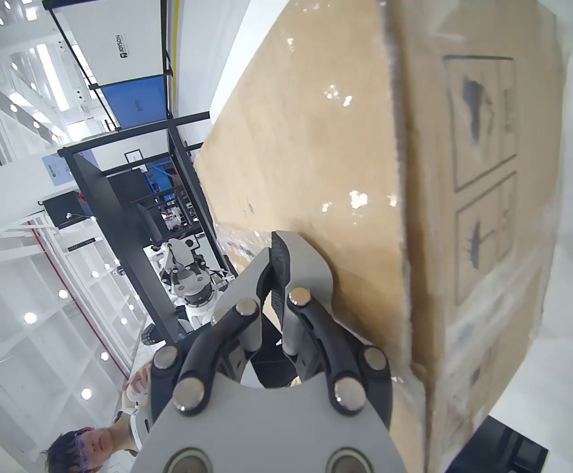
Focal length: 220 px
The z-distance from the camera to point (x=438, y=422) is 9.2 cm.
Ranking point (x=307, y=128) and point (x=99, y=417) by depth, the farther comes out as point (x=99, y=417).
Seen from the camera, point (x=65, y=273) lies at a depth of 391.8 cm.
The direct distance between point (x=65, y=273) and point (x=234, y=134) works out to 560.6 cm.
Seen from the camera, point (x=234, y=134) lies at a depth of 16.0 cm.
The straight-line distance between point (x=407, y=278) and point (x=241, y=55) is 47.6 cm.
